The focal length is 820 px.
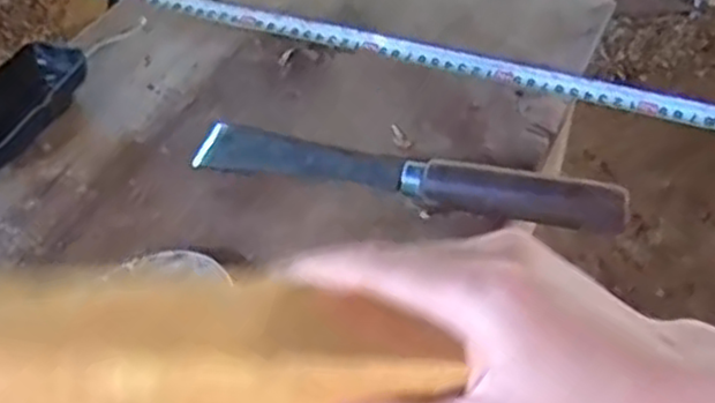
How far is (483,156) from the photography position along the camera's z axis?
528mm

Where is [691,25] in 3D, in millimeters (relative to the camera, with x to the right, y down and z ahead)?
(700, -368, 1735)

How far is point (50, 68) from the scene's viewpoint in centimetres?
57.2

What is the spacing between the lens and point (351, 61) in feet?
1.949

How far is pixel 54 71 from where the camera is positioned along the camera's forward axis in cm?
57.2

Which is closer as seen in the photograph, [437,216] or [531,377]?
[531,377]

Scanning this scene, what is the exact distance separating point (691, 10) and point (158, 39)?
1.459m

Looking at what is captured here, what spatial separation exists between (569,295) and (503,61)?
1.025ft

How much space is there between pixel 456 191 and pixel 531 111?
0.107m

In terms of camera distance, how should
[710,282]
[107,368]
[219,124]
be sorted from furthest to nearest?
[710,282]
[219,124]
[107,368]

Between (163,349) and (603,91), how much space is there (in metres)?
0.392

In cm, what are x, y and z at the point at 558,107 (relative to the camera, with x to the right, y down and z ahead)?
(13.7, -6.4, 56.2)

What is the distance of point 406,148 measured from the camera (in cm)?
53.3

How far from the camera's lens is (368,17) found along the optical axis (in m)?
0.631

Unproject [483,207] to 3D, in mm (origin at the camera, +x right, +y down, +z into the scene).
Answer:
(74, 3, 483)

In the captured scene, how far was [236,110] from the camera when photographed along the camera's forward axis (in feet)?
1.837

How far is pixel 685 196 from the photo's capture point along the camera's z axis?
1.551 m

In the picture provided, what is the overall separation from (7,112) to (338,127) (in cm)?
22.4

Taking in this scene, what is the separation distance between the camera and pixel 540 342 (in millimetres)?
283

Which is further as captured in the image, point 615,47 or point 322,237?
point 615,47

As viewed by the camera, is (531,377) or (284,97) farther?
(284,97)

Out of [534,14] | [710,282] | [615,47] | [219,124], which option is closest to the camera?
[219,124]

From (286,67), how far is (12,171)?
7.79 inches
